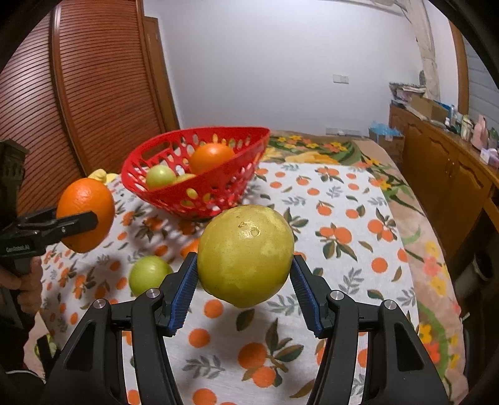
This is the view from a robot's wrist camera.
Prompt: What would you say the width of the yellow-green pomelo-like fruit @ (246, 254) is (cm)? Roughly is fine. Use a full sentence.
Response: The yellow-green pomelo-like fruit @ (246, 254) is approximately 5 cm in width.

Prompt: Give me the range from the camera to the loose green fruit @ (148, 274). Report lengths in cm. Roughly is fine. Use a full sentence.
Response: The distance from the camera to the loose green fruit @ (148, 274) is 16 cm.

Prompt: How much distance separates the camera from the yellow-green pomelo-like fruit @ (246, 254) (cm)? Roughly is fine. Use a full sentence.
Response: From where the picture was taken, the yellow-green pomelo-like fruit @ (246, 254) is about 9 cm away.

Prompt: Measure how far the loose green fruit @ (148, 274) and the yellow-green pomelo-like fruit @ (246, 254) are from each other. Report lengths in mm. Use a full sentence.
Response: Going straight from the loose green fruit @ (148, 274) to the yellow-green pomelo-like fruit @ (246, 254) covers 120 mm.

